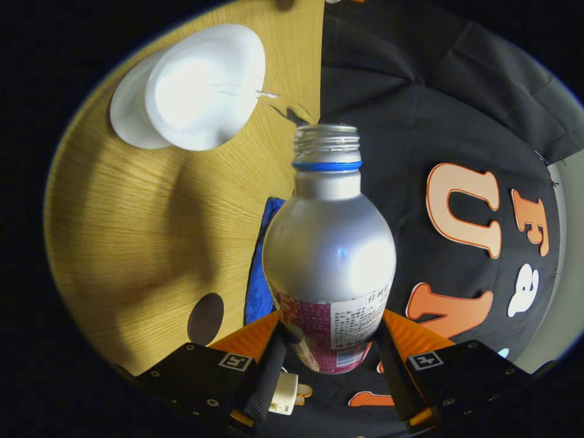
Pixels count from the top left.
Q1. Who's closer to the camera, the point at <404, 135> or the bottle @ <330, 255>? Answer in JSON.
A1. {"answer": "bottle @ <330, 255>"}

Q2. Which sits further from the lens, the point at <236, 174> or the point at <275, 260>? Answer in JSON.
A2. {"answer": "point at <236, 174>"}

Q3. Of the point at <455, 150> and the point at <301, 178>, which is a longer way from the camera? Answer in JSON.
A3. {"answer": "point at <455, 150>"}

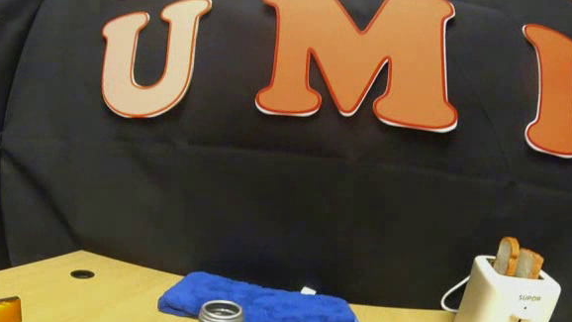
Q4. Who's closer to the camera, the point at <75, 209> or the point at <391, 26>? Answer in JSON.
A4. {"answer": "point at <391, 26>"}

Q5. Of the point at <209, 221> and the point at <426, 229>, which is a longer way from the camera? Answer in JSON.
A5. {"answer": "point at <209, 221>"}

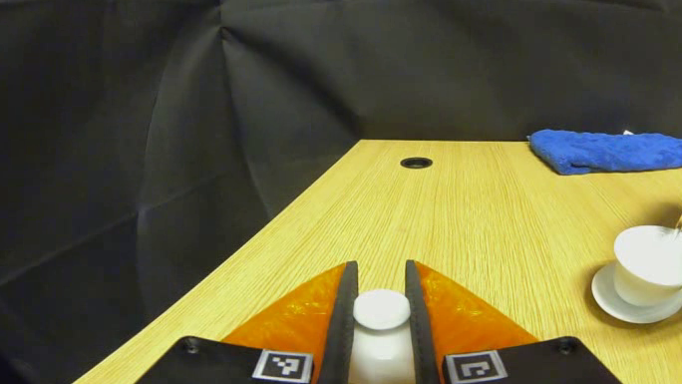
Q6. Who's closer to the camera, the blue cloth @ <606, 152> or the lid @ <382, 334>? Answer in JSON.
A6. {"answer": "lid"}

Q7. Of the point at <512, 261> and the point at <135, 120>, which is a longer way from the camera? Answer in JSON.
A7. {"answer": "point at <135, 120>"}

